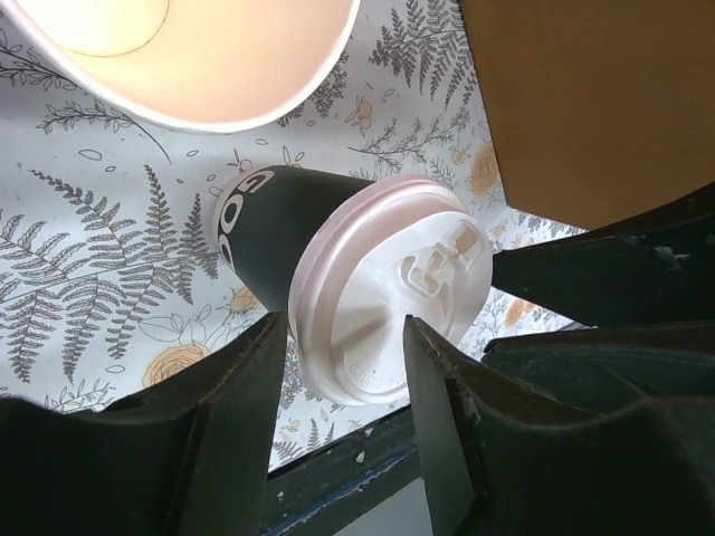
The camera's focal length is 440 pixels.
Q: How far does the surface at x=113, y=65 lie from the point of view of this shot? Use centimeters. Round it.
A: About 16 cm from the camera.
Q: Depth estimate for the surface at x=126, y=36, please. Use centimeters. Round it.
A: It's 17 cm away.
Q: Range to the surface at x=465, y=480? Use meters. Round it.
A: Around 0.07 m.
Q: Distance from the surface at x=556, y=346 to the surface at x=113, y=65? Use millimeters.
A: I get 188 mm.
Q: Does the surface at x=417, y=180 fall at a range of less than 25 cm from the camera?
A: yes
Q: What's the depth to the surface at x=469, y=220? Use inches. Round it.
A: 6 in from the camera.
